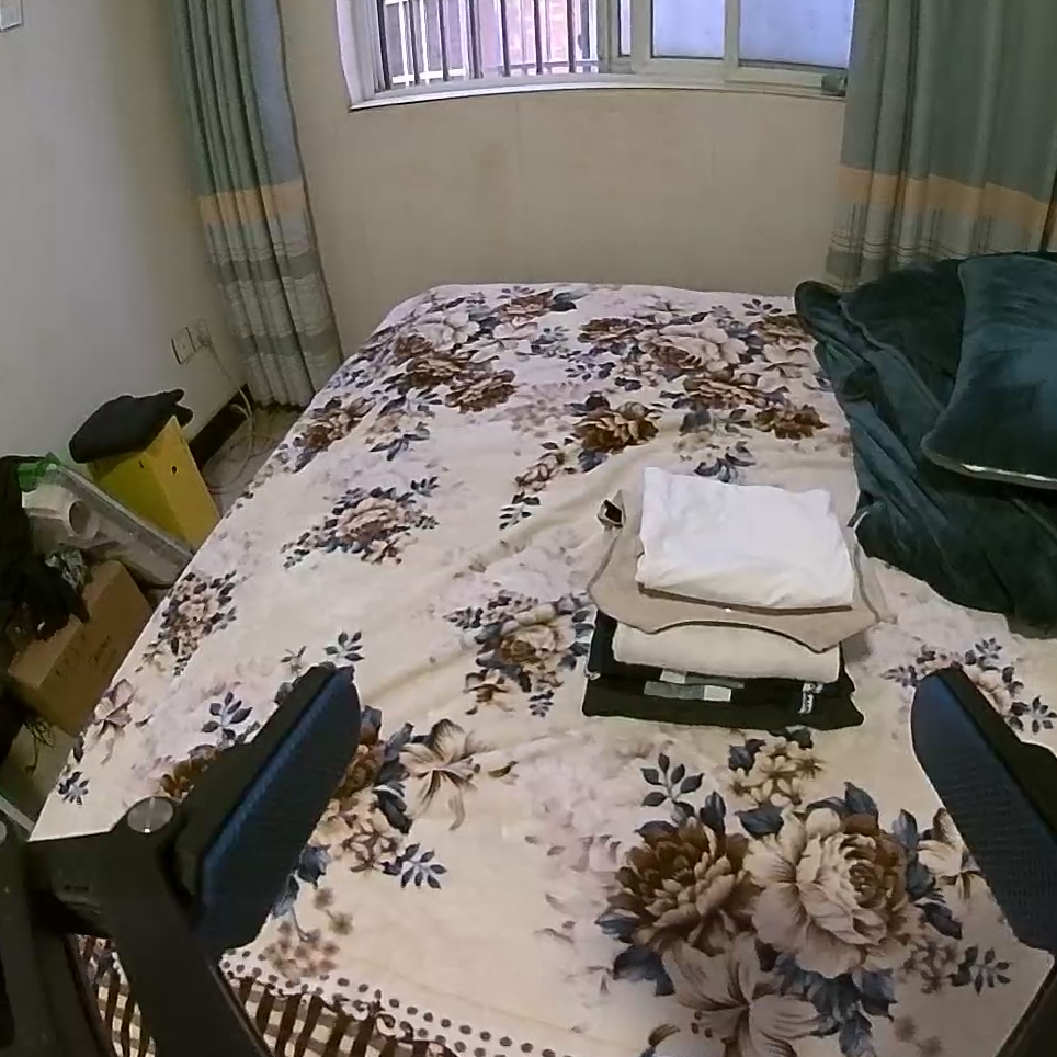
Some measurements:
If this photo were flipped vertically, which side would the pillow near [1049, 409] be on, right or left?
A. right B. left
A.
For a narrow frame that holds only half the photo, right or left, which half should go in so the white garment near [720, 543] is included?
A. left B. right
B.
